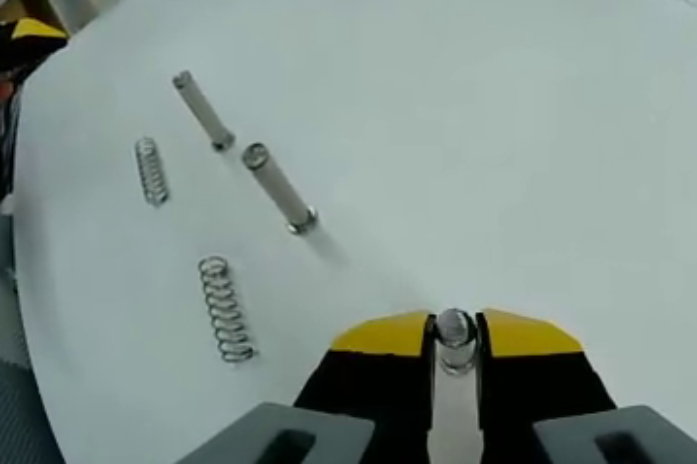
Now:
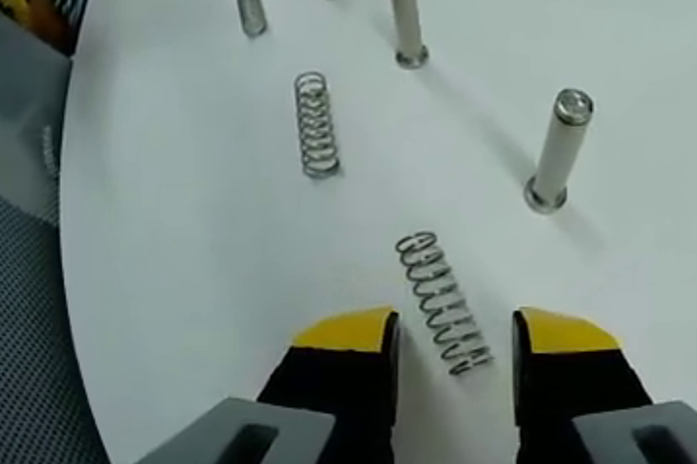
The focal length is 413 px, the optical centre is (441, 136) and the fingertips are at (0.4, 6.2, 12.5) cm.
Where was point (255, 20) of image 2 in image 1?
[155, 186]
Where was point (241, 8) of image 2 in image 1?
[141, 170]
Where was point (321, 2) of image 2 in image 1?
[214, 154]
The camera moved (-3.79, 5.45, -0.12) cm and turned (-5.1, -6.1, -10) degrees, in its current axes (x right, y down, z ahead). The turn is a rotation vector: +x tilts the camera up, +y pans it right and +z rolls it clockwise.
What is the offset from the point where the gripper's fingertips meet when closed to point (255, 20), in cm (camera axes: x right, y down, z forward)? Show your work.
Match in image 1: (155, 186)
Lens distortion: too large to triangulate
Depth ≈ 23.0 cm
Right of the camera ≈ -11.5 cm
Down from the camera ≈ -7.2 cm
Offset = (right, down, depth) - fingertips = (-11.5, -7.2, 23.0) - (0.4, 6.2, 12.5) = (-11.9, -13.4, 10.5) cm
Between the fingers? no
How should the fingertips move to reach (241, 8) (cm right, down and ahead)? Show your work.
Match in image 1: (141, 170)
Lens distortion: too large to triangulate
Depth ≈ 23.7 cm
Right of the camera ≈ -13.0 cm
Down from the camera ≈ -8.3 cm
Offset = (right, down, depth) - fingertips = (-13.0, -8.3, 23.7) - (0.4, 6.2, 12.5) = (-13.4, -14.5, 11.2) cm
Between the fingers? no
